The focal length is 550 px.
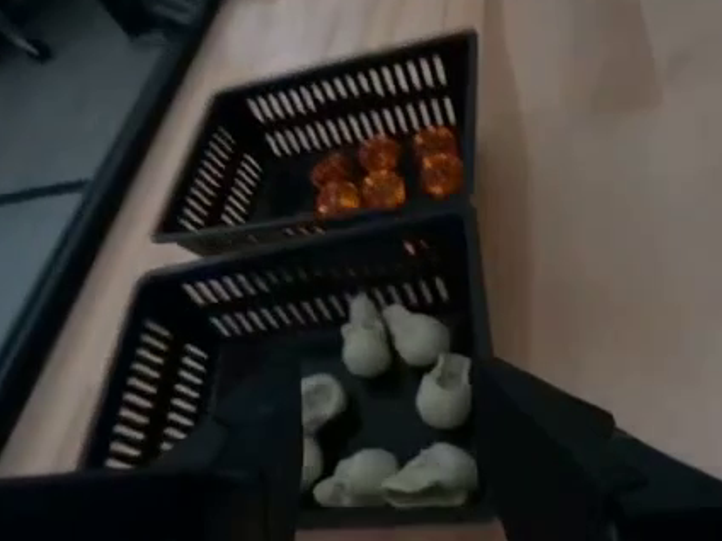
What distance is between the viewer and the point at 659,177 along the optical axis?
23.8 cm

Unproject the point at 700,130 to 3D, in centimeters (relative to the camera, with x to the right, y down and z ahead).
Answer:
(15.3, -6.3, 24.5)

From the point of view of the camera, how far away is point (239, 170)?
322 millimetres

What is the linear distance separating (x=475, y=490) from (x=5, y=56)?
3933 millimetres

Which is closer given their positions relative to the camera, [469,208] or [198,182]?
[469,208]

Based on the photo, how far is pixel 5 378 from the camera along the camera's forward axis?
30.1 centimetres

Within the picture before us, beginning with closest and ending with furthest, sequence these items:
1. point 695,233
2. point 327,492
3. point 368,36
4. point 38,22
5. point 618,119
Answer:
1. point 327,492
2. point 695,233
3. point 618,119
4. point 368,36
5. point 38,22

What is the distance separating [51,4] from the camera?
11.196 ft

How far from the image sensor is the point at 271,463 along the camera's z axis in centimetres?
6.3

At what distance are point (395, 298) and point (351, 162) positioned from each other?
0.106m

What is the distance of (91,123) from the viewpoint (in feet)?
7.675

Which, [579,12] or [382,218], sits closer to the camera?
[382,218]

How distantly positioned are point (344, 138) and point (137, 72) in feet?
8.206

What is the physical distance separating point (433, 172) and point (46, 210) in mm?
2153

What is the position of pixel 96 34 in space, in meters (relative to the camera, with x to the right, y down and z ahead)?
(-1.384, -1.232, 2.925)

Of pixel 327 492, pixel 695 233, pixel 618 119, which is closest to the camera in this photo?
pixel 327 492

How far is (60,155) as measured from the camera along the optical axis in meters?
2.276

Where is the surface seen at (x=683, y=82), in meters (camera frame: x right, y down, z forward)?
(0.156, -0.091, 0.264)

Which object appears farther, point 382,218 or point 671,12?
point 671,12

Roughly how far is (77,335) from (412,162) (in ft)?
0.711

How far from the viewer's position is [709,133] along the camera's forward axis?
0.794ft

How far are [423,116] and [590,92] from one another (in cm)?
8.6

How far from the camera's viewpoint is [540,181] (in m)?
0.261
